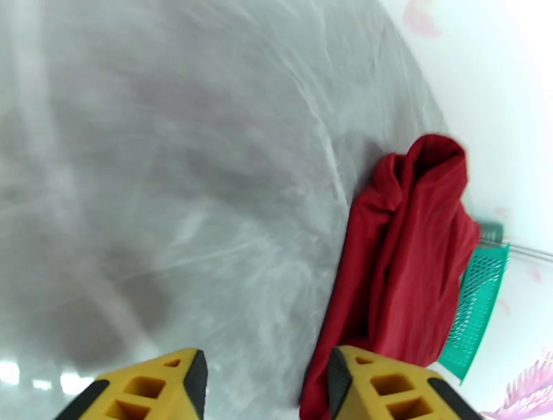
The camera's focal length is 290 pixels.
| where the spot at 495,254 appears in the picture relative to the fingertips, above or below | Above. |
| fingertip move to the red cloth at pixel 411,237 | Right 8.2 cm, up 0.1 cm, forward 7.5 cm. |
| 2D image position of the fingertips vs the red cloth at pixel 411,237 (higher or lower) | Lower. |
